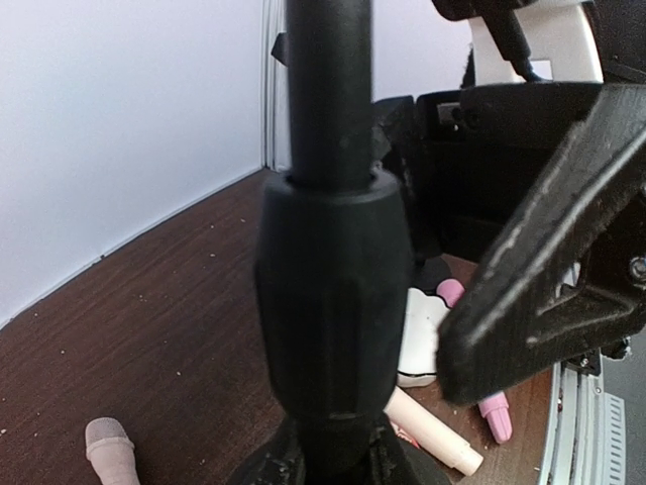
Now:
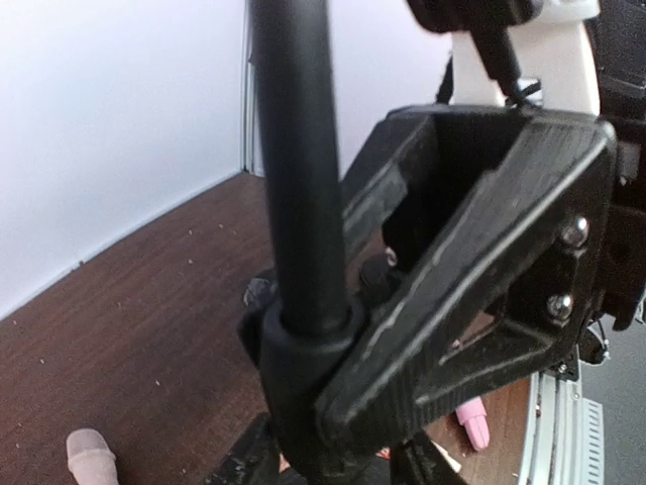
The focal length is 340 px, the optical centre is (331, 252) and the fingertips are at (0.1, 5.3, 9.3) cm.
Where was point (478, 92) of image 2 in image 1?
[497, 74]
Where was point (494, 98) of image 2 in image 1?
[510, 77]
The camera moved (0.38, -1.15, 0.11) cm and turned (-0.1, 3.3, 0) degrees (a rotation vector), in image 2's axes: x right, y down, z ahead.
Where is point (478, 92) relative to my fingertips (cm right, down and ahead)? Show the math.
Match in image 1: (497, 74)
Lens distortion: too large to triangulate
Estimated depth ≈ 9.2 cm
Right of the camera ≈ 4.6 cm
Down from the camera ≈ -5.0 cm
Offset = (right, down, depth) - fingertips = (4.6, -5.0, 9.2) - (0.1, 5.3, 9.3) = (4.5, -10.3, -0.1) cm
If I closed now, would that point be between the fingertips? no
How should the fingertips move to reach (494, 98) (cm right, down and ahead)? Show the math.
Match in image 1: (510, 77)
Lens distortion: too large to triangulate
Estimated depth ≈ 8.9 cm
Right of the camera ≈ 5.0 cm
Down from the camera ≈ -4.7 cm
Offset = (right, down, depth) - fingertips = (5.0, -4.7, 8.9) - (0.1, 5.3, 9.3) = (4.9, -10.0, -0.4) cm
If I closed now, would that point be between the fingertips? no
